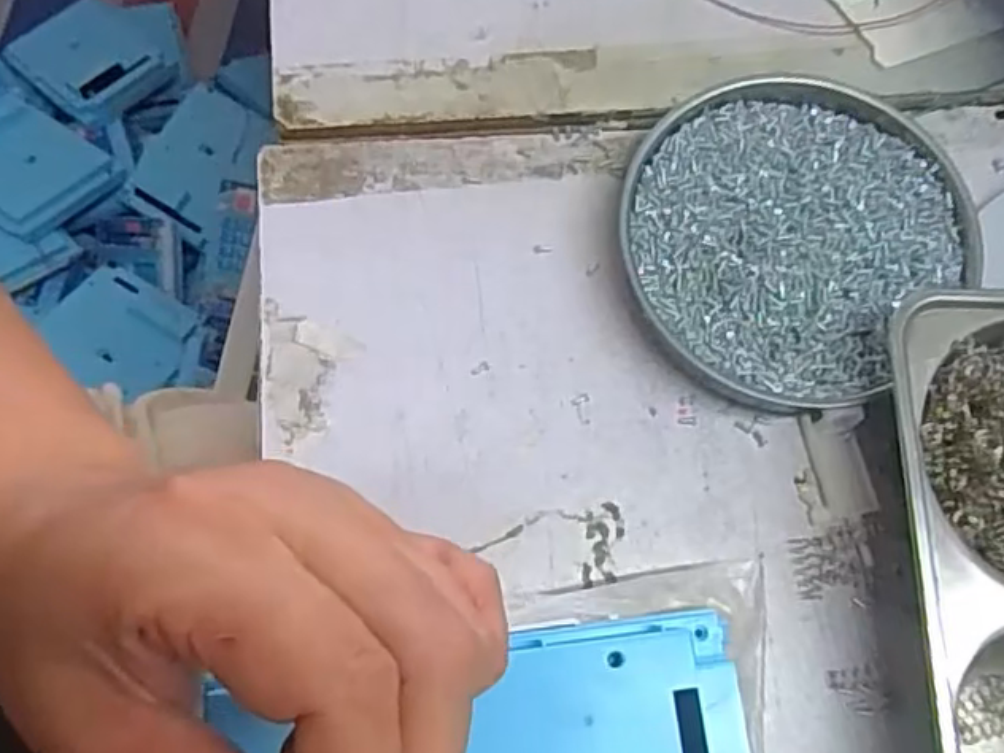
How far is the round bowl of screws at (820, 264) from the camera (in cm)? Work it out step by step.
Opposite edges: (617, 239), (981, 239)
True size ≈ 14.5 cm
Size in the image = 981 - 617 = 364 px
Focal length ≈ 900 px
Depth = focal length · true size / size in the image = 900 · 14.5 / 364 = 35.9 cm
